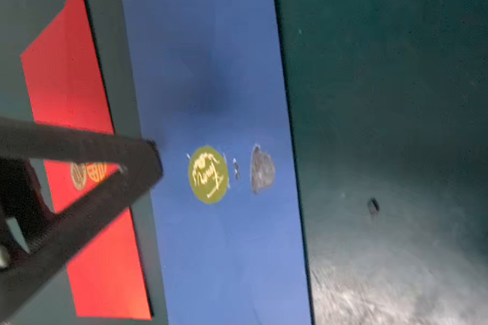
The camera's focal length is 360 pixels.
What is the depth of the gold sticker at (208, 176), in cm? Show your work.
Real size ~ 3.0 cm
Endpoints: (208, 146), (208, 203)
Size in the image = 203 - 146 = 57 px
Distance = focal length * real size / size in the image = 360 * 3.0 / 57 = 18.9 cm
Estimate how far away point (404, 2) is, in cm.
13.5
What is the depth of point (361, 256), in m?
0.157
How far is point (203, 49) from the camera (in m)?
0.194
